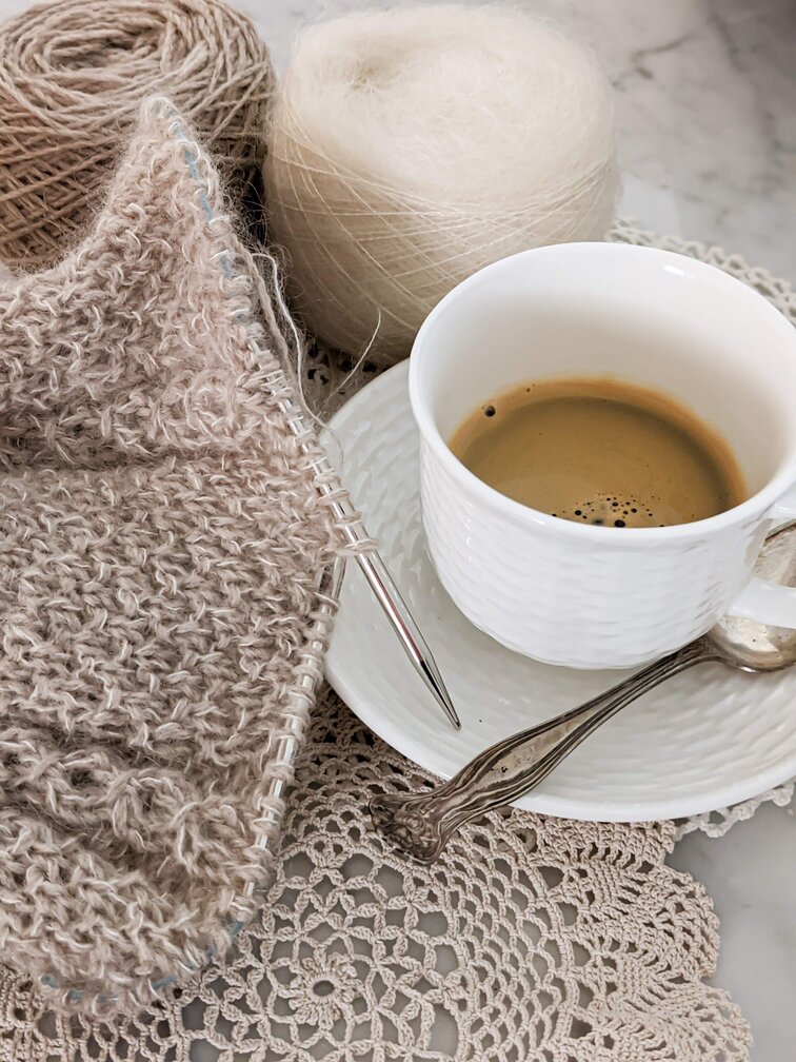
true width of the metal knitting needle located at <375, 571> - 0.5 cm.
